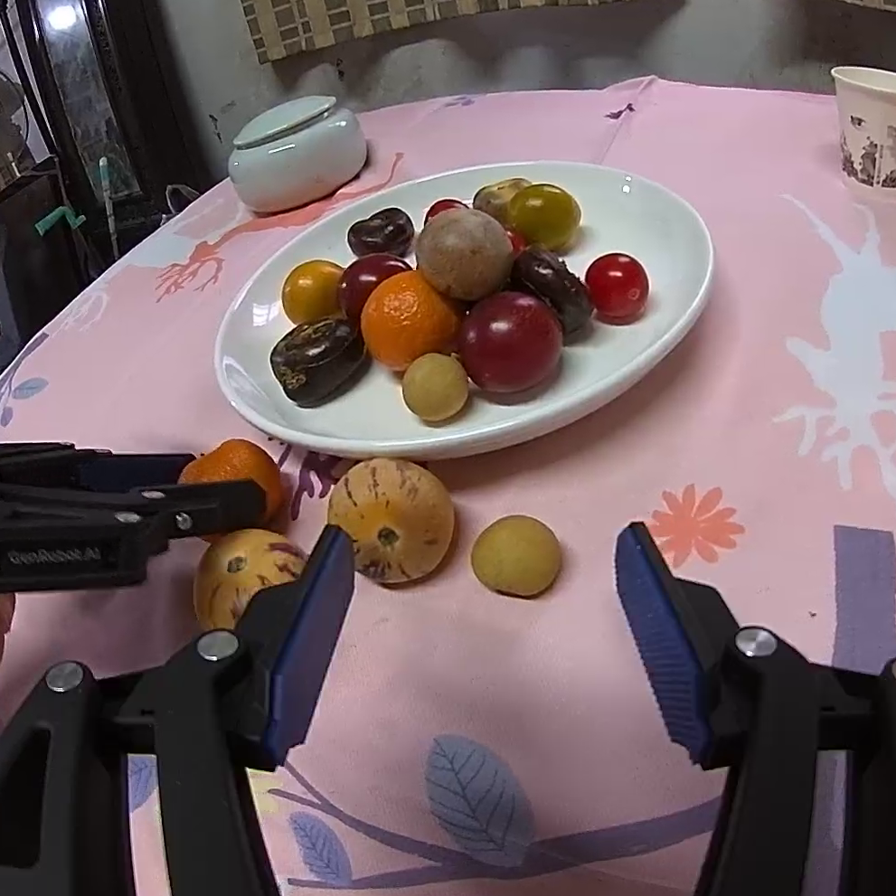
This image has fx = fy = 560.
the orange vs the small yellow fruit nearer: The small yellow fruit
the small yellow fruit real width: 29 mm
